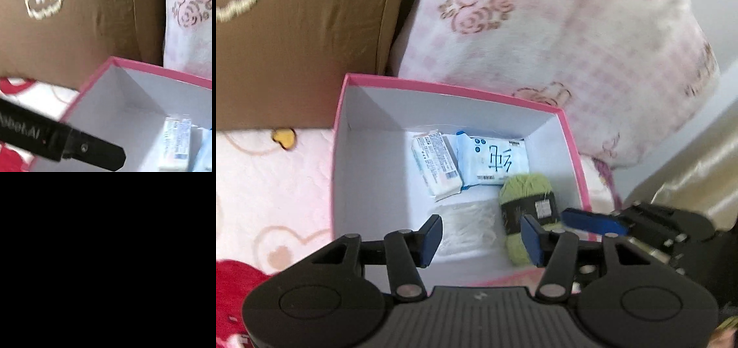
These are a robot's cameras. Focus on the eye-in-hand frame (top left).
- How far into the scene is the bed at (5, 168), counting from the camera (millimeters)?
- 393 mm
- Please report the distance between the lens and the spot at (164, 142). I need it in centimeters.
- 30.7 cm
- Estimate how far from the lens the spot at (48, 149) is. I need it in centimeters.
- 12.2 cm
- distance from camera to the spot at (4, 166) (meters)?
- 0.398 m
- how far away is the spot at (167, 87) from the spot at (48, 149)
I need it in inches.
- 8.5 in
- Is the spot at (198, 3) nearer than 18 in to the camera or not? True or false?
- True
